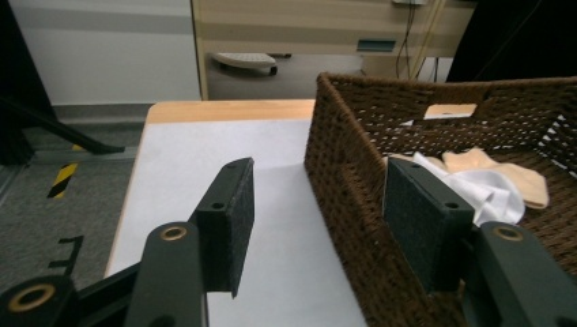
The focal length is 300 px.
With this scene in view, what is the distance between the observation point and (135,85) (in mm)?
1398

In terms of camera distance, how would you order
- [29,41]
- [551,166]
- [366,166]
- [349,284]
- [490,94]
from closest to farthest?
[366,166] < [349,284] < [490,94] < [551,166] < [29,41]

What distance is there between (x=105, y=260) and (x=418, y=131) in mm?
963

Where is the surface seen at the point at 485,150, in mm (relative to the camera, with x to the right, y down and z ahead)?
(294, -20, 440)

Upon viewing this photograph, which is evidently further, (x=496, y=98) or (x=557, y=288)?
(x=496, y=98)

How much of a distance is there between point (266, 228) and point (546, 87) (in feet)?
1.351

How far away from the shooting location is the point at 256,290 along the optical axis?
255 millimetres

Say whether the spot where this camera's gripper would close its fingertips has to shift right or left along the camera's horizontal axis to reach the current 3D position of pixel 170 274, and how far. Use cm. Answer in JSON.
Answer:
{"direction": "left", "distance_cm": 3.2}

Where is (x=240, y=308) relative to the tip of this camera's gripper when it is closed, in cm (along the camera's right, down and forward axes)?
(-5.0, 11.2, 12.9)

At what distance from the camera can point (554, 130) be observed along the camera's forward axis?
1.407ft

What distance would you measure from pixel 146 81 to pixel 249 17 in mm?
573

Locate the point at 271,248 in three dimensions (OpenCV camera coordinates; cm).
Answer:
(-1.7, 8.3, 28.8)

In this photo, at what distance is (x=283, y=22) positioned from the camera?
4.579 feet

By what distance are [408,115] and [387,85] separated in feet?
0.189

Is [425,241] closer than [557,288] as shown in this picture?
No

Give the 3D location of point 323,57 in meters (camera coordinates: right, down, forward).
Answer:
(0.274, -0.844, 2.357)

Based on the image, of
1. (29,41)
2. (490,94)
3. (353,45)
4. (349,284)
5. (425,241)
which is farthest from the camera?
(353,45)

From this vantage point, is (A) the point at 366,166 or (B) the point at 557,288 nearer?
(B) the point at 557,288

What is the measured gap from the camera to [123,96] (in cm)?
142.0

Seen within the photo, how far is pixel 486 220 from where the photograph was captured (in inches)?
10.12

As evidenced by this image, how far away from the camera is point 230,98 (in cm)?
172.8

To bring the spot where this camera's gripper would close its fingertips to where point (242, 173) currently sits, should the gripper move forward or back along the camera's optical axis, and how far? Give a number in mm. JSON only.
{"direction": "back", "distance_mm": 19}

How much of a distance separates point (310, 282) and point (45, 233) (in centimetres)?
107.3

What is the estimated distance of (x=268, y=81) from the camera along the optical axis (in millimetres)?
1952

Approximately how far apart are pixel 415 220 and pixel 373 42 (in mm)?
1674

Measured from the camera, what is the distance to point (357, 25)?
1.479 metres

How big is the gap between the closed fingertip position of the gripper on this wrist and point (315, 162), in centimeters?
23.0
